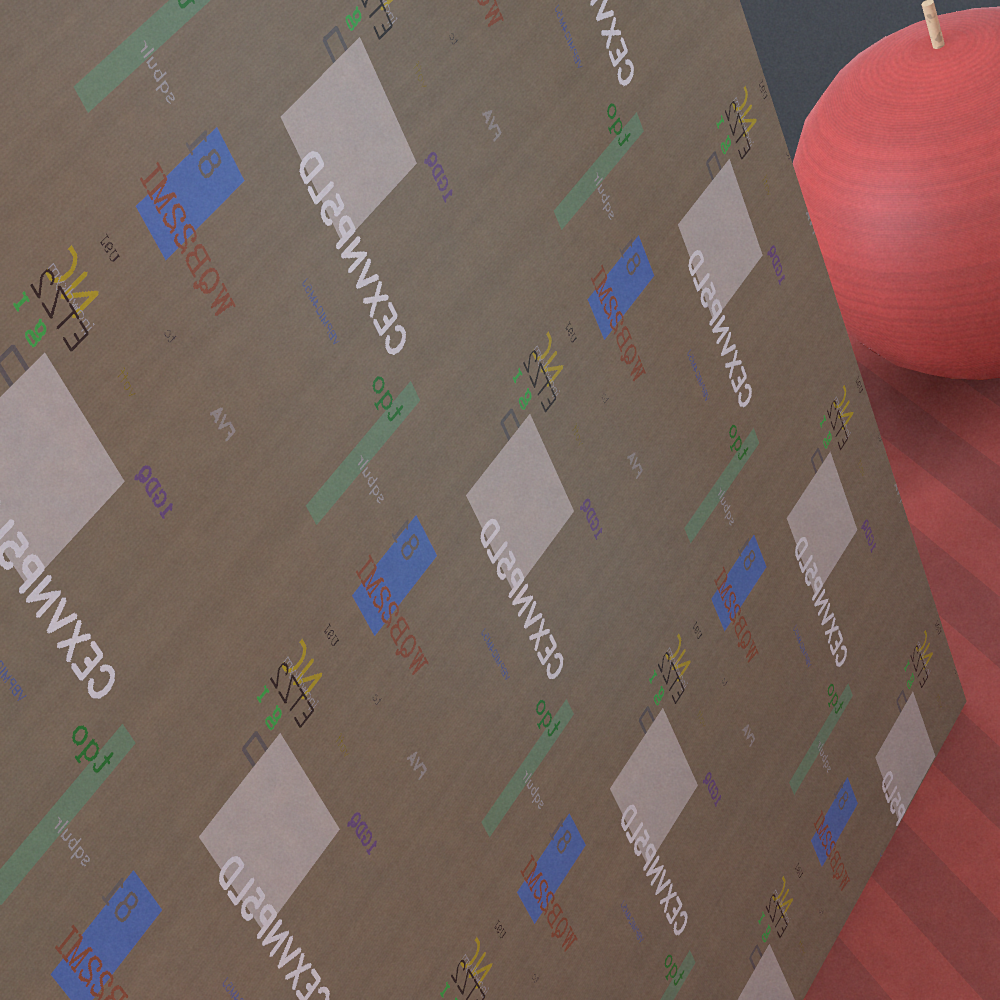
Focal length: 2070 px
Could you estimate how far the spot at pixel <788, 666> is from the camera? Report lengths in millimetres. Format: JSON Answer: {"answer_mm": 340}
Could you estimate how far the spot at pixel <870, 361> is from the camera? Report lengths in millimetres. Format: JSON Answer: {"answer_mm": 487}
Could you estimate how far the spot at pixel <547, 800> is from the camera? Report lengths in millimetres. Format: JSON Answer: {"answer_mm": 291}
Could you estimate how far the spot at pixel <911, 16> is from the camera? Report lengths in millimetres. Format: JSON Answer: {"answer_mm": 2285}
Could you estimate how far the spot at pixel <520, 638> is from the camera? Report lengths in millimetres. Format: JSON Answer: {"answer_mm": 282}
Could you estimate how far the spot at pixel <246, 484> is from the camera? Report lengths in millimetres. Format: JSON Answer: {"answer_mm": 237}
